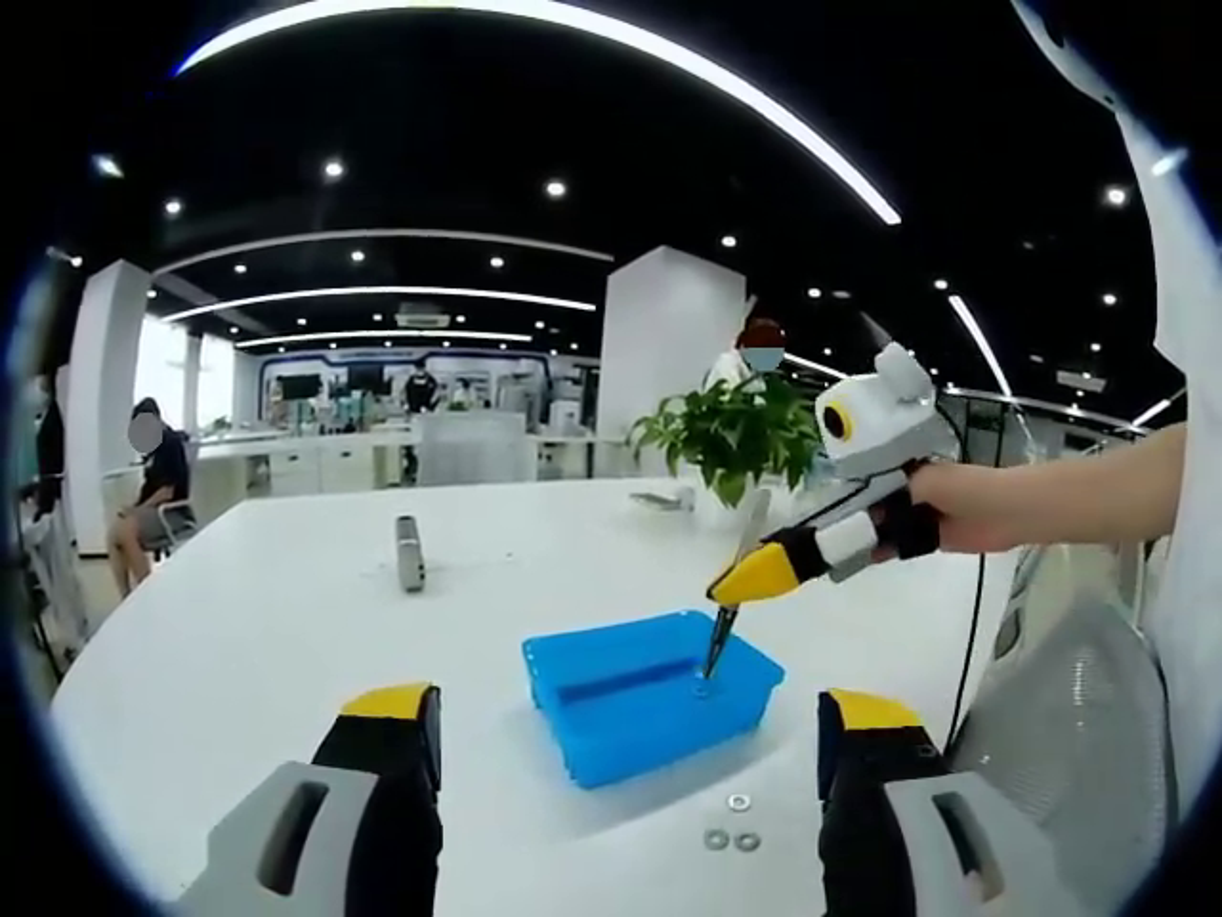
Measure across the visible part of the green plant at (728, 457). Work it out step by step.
Real size ~ 22.5 cm
Endpoints: (710, 389), (740, 498)
Size in the image = sqrt((740 - 710)**2 + (498 - 389)**2) = 113 px
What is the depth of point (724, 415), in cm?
72.8
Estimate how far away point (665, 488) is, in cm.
120.8
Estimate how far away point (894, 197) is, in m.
1.661
